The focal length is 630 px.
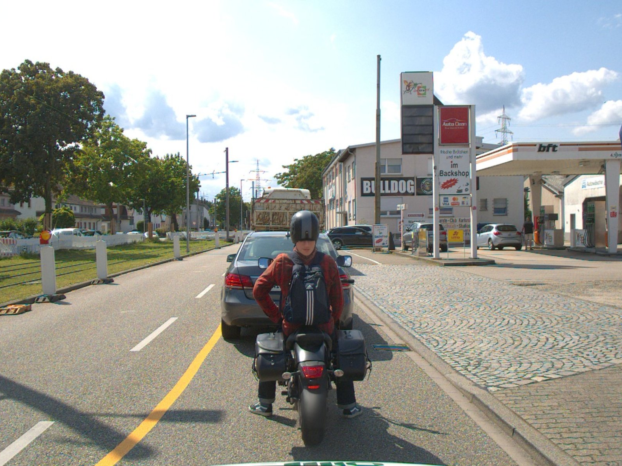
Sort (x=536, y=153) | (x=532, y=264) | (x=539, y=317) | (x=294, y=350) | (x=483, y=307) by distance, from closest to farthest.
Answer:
(x=294, y=350) → (x=539, y=317) → (x=483, y=307) → (x=532, y=264) → (x=536, y=153)

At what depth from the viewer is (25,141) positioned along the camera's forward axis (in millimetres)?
37492

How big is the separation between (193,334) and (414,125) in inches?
722

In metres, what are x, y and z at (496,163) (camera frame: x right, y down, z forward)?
(9.11, -3.25, 30.94)

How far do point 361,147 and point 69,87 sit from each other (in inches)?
870

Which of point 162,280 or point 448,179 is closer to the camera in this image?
point 162,280

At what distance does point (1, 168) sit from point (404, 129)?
2472 cm

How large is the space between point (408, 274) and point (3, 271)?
54.1ft

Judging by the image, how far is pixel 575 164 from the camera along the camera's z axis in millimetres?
32137

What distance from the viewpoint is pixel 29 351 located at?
8.08m

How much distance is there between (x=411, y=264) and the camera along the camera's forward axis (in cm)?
2378

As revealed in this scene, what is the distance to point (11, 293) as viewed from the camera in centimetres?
1531

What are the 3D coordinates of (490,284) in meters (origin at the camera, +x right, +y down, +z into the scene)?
(4.50, 1.22, 15.80)

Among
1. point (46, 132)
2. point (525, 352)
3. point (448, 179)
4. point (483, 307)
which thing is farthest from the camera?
point (46, 132)

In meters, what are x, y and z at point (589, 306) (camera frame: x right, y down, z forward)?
(4.88, 1.23, 11.07)

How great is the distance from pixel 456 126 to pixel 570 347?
746 inches

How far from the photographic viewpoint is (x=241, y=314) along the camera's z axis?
7813mm

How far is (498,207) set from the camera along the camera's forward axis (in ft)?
198

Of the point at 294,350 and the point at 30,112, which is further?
the point at 30,112

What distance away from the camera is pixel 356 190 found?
163ft

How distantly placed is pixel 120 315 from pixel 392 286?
743 centimetres

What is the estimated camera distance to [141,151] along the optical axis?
58623mm

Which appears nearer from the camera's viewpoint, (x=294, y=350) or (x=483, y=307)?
(x=294, y=350)
